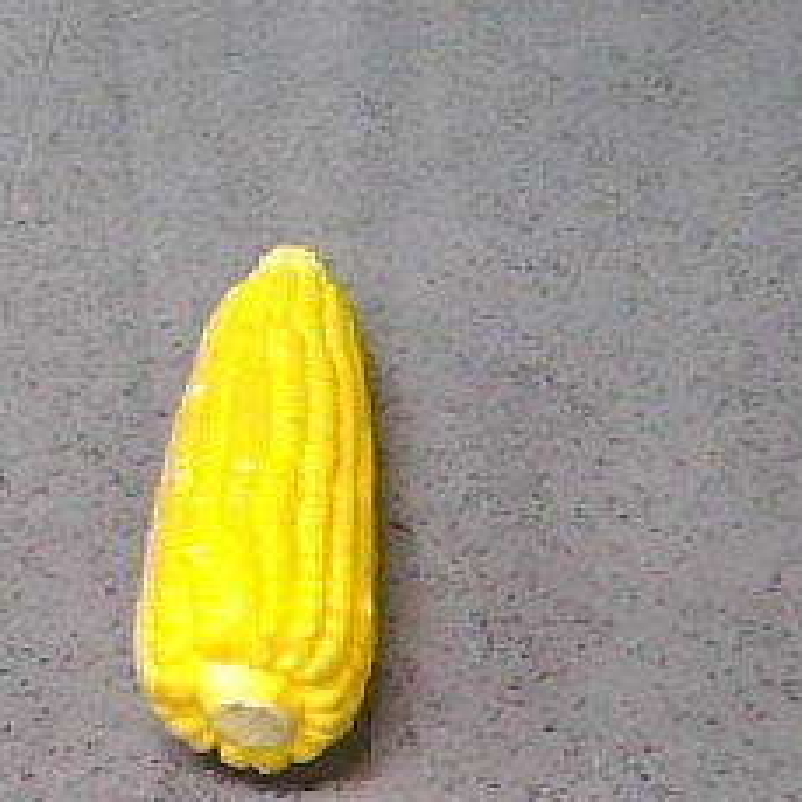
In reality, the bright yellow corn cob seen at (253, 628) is 5 centimeters wide.
